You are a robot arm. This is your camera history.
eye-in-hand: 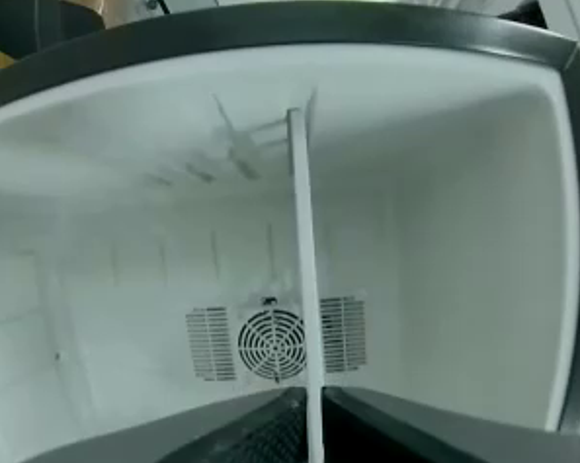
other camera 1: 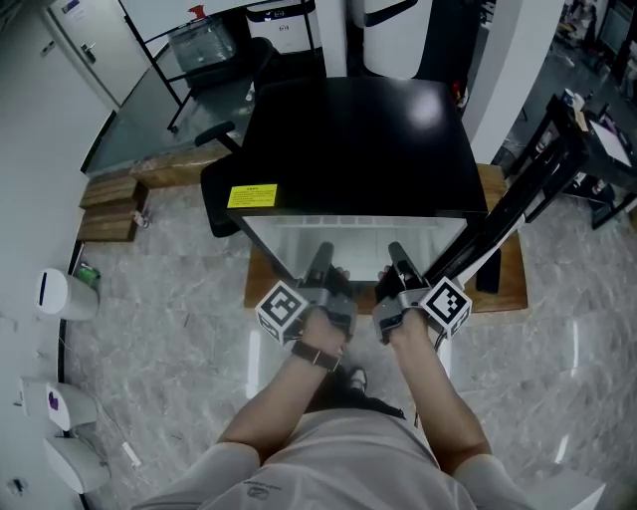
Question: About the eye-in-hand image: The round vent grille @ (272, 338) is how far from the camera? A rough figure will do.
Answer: 30 centimetres

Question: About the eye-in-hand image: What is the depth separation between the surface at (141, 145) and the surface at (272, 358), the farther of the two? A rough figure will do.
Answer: 14 centimetres

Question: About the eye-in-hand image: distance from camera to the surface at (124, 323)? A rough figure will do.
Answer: 30 centimetres

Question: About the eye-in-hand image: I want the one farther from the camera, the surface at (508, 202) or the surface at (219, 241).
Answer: the surface at (219, 241)

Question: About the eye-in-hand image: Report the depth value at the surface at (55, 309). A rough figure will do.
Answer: 28 centimetres

